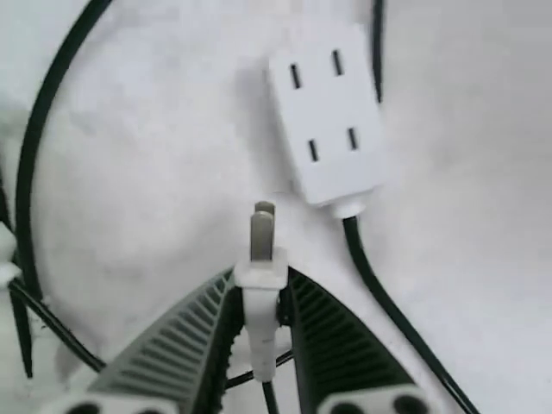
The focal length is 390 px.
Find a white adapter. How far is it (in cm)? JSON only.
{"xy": [321, 79], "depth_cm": 12.3}
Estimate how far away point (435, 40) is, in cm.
13.5
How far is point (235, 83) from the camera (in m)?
0.144
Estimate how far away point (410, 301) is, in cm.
15.9
